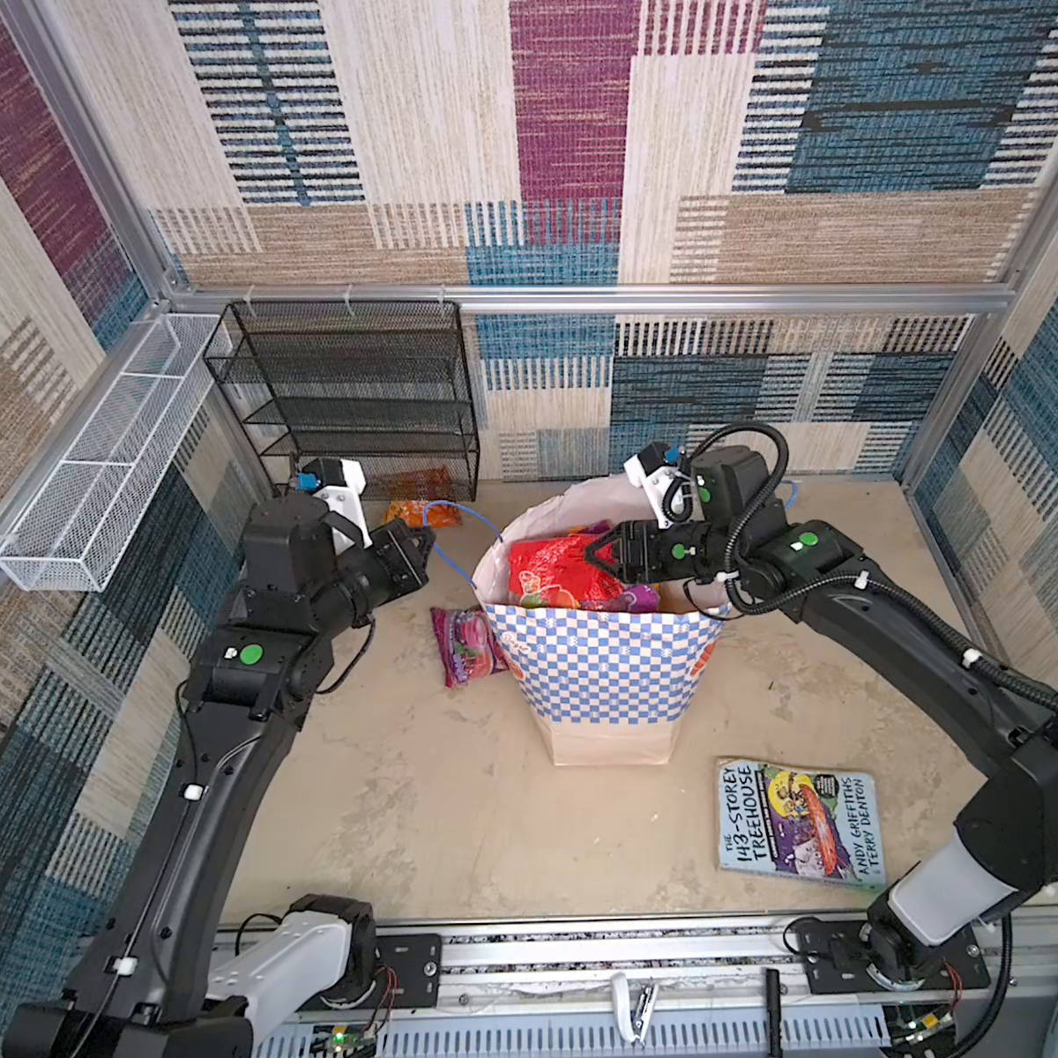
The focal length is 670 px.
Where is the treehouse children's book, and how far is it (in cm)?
(775, 817), 83.1 cm
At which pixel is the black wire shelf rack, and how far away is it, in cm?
(385, 386), 111.7 cm
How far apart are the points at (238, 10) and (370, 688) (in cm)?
82.1
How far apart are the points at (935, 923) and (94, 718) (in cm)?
93.6
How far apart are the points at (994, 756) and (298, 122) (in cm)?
95.8
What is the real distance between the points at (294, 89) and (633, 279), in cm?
48.1
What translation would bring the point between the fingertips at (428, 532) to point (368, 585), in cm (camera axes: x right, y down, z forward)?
-3.0, 5.0, -12.0
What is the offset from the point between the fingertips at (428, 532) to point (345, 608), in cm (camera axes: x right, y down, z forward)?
-4.2, 6.8, -14.5
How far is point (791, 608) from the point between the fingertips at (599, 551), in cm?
26.0
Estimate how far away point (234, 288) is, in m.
0.950
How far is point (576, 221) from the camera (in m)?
0.909
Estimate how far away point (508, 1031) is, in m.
0.715
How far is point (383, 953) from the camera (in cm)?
75.1
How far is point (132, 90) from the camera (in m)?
0.771
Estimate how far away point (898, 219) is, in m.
0.915
